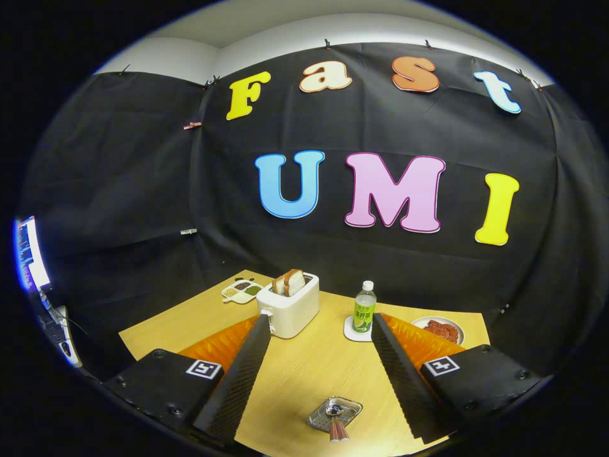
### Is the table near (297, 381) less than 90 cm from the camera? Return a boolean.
true

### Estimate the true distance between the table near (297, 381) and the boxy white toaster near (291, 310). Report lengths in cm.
Looks like 22.5 cm.

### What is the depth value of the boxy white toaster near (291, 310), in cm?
It's roughly 51.9 cm from the lens.

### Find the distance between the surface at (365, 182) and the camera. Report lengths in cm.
Close to 69.3 cm.

